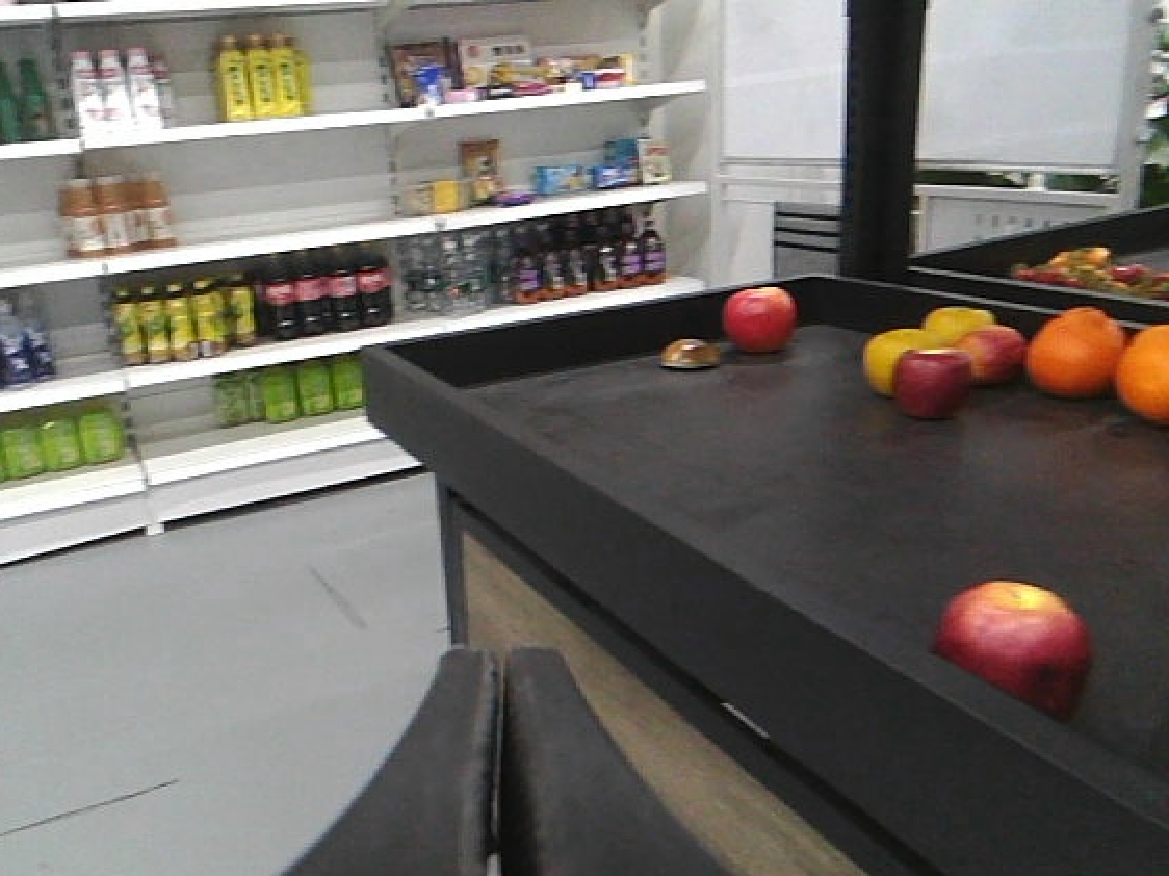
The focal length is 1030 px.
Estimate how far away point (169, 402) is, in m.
3.081
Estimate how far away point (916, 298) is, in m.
1.363
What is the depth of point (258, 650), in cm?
211.8
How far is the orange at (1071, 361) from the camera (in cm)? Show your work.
Physical size ≈ 10.0 cm
Opposite edges: (1060, 397), (1090, 306)
Apparent size = √((1090 − 1060)² + (397 − 306)²) = 96 px
Distance from the camera = focal length × physical size / apparent size = 1030 × 10.0 / 96 = 107.3 cm
